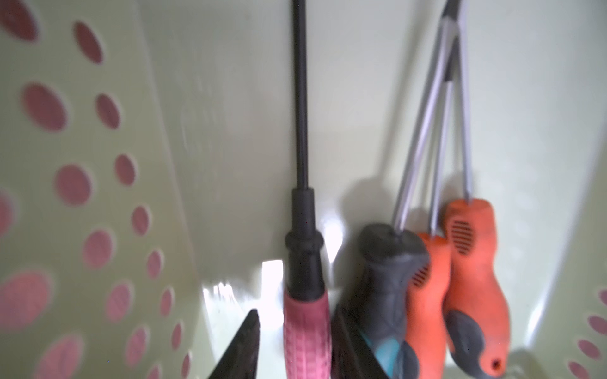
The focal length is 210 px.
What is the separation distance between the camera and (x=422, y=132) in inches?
3.48

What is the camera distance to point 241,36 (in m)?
0.075

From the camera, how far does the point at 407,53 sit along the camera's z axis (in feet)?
0.267

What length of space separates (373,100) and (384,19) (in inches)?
1.03

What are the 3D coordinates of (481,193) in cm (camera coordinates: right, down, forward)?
(8.6, 0.0, 10.1)

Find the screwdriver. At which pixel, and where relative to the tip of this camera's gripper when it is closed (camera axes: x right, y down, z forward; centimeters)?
(306, 331), offset (0.3, 0.3, -0.8)

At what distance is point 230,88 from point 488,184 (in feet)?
0.397

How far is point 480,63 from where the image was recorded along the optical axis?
0.277 feet

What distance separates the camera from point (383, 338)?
85mm

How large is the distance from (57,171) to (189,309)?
0.070m

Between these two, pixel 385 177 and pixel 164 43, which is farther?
pixel 385 177

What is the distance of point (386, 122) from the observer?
0.088 metres

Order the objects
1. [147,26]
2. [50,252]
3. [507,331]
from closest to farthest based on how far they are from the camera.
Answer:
[50,252]
[147,26]
[507,331]

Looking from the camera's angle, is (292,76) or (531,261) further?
(531,261)

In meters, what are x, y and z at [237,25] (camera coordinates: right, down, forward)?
(-0.022, -0.055, 0.074)

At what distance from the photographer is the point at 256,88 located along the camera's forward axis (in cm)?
8.0

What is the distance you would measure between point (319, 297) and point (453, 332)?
66 millimetres

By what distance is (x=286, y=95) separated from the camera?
0.082m
